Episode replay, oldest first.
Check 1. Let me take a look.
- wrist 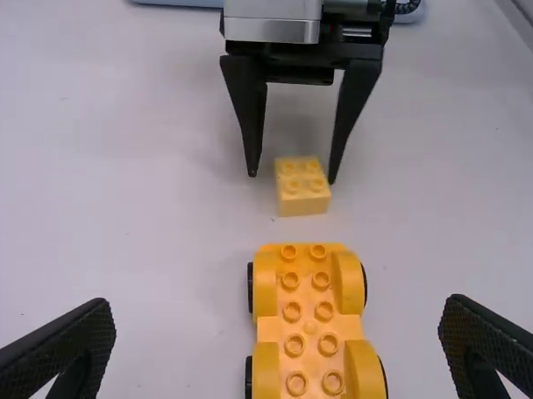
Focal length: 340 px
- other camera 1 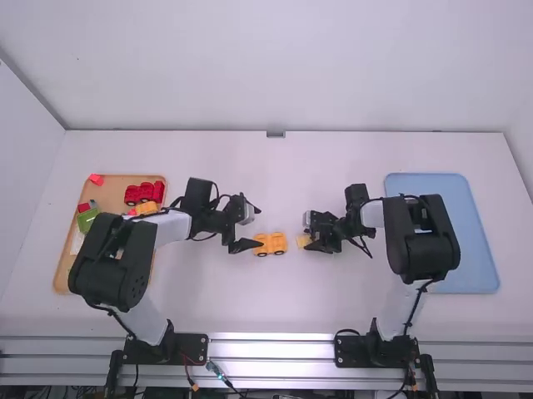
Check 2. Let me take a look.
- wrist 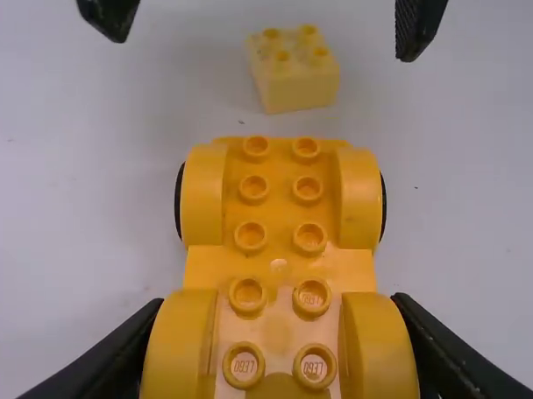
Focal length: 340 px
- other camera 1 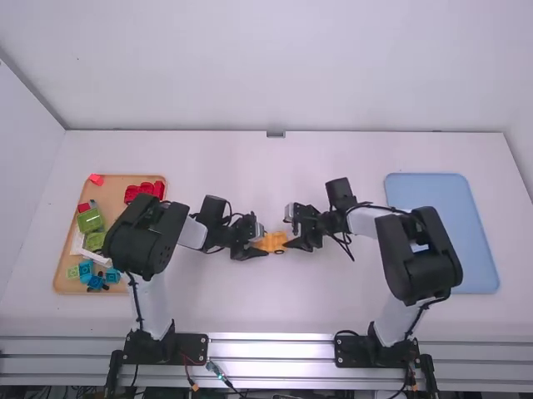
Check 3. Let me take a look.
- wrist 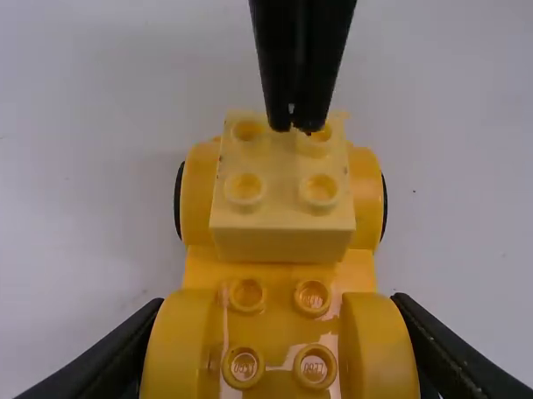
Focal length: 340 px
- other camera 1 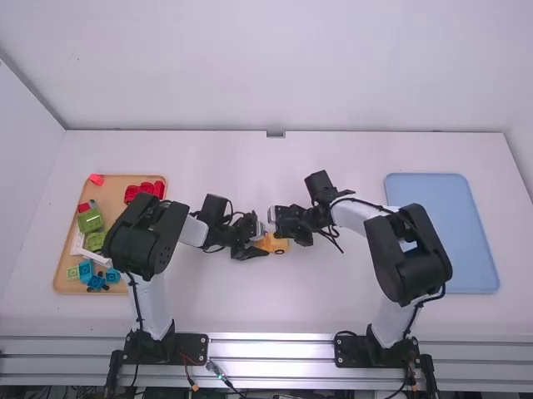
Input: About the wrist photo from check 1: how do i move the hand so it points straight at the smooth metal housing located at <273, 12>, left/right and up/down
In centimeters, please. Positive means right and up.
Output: (-0.2, 7.8)
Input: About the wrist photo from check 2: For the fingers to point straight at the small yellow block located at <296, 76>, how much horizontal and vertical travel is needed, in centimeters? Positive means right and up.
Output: (0.7, 5.4)
